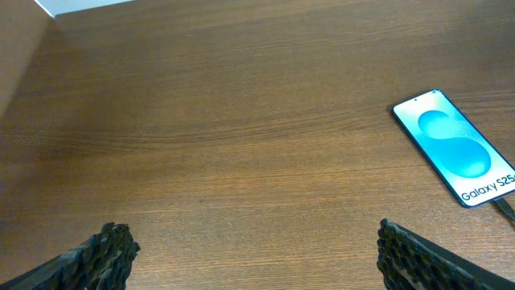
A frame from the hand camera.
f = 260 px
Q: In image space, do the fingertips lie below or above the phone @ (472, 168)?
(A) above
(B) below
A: B
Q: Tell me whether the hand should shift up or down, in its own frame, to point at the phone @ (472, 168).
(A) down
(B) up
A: A
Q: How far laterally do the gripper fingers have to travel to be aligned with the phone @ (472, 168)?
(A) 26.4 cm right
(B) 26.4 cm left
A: A
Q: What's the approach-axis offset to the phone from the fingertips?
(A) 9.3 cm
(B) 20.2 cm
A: B
